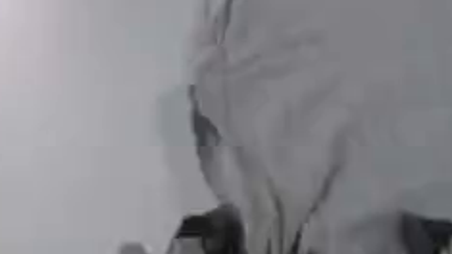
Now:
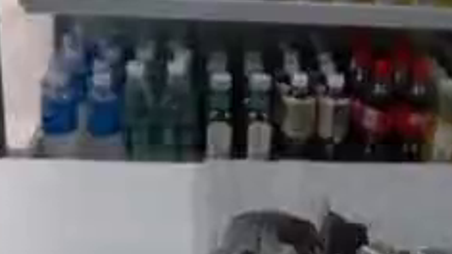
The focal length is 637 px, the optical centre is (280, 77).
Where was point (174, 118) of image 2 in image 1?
out of view
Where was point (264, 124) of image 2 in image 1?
out of view
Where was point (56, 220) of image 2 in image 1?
out of view
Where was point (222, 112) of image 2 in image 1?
out of view
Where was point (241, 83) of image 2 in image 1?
out of view
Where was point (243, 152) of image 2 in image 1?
out of view
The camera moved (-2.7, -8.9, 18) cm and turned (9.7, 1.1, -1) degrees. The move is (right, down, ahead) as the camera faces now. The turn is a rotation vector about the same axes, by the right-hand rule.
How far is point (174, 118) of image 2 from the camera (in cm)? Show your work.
Match in image 1: out of view, so can't triangulate
Estimated depth ~ 116.8 cm
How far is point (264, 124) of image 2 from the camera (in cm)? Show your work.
Match in image 1: out of view, so can't triangulate
Estimated depth ~ 118.6 cm
